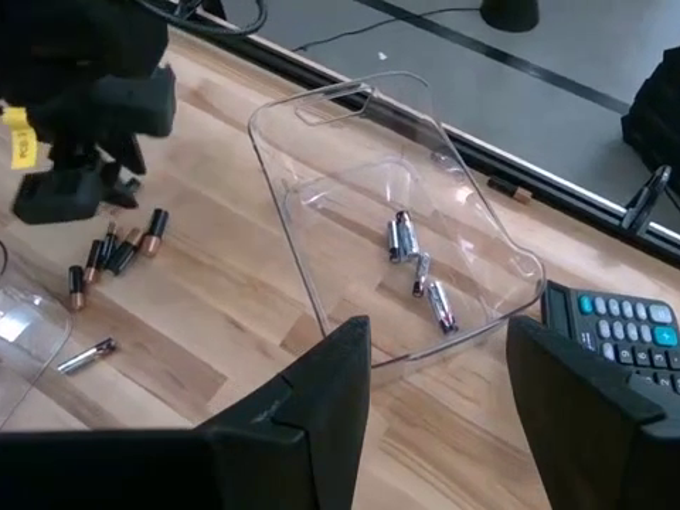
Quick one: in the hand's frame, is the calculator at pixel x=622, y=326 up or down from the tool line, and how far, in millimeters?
down: 151 mm
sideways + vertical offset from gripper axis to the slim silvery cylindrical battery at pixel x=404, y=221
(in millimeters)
left: 6 mm / down: 78 mm
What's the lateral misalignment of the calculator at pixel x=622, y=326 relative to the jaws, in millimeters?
right: 192 mm
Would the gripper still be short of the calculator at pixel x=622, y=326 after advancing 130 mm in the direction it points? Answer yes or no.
yes
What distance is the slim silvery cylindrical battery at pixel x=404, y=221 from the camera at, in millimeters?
474 mm
